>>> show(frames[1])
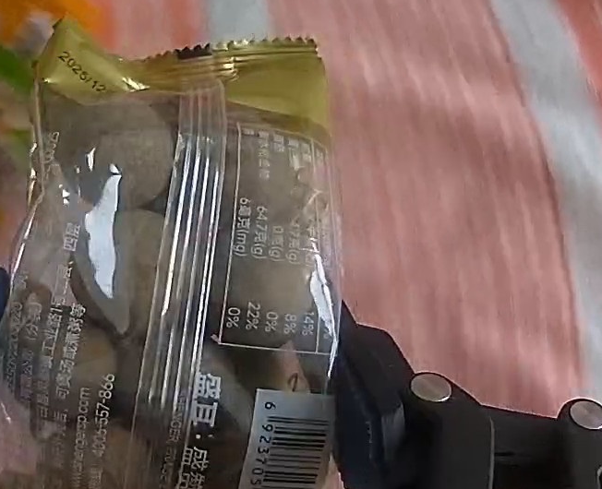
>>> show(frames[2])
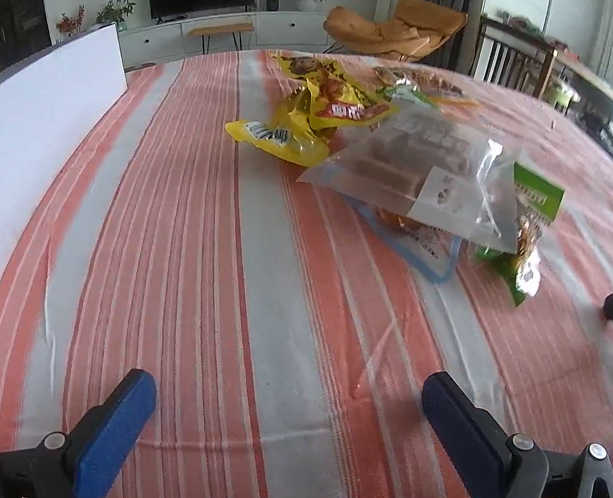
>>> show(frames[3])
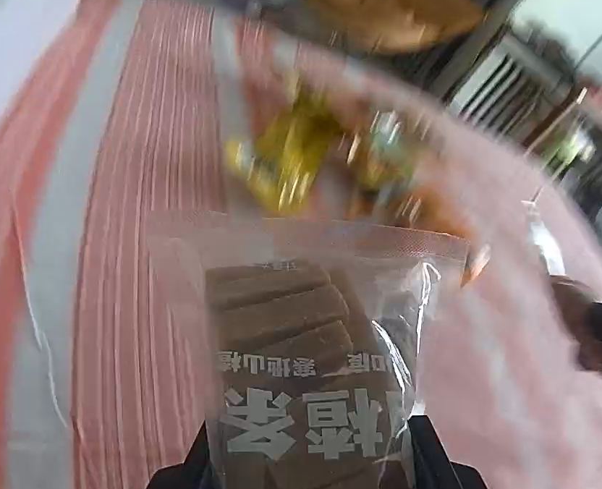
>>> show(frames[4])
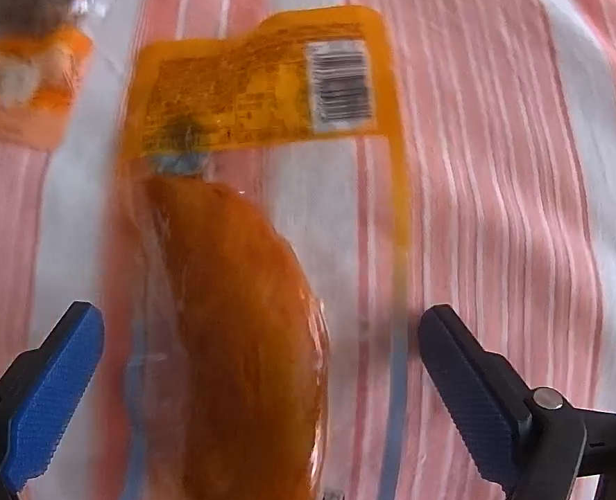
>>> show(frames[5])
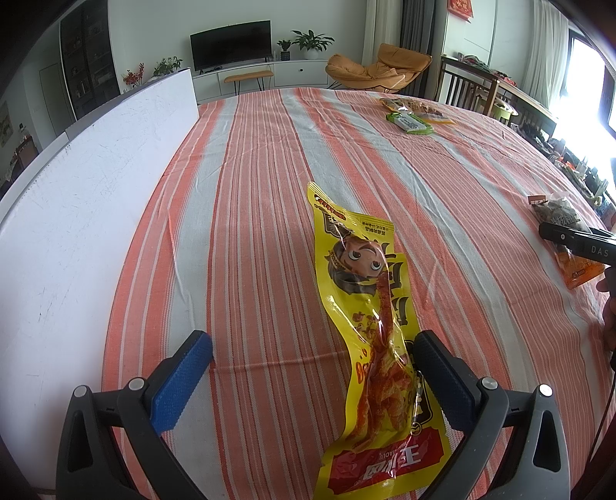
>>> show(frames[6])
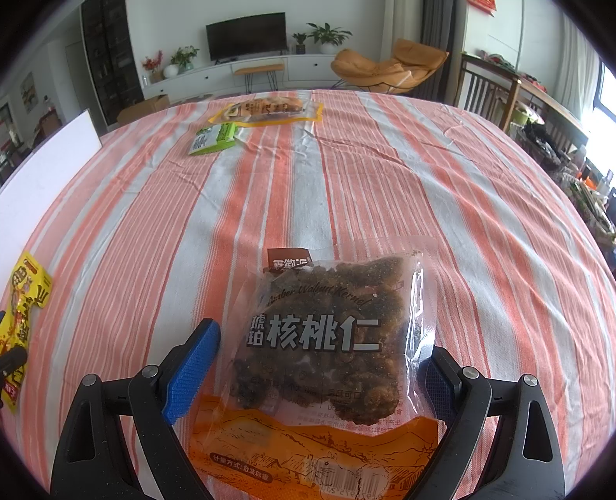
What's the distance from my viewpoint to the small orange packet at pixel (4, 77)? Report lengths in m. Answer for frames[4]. 0.13
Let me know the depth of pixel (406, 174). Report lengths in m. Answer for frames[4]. 0.13
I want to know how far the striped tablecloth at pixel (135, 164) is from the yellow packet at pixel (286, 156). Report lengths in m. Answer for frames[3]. 0.10
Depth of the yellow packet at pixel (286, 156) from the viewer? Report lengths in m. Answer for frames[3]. 0.31
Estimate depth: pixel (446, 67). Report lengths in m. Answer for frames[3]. 2.43
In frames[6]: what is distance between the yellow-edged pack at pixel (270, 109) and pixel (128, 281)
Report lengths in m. 0.26
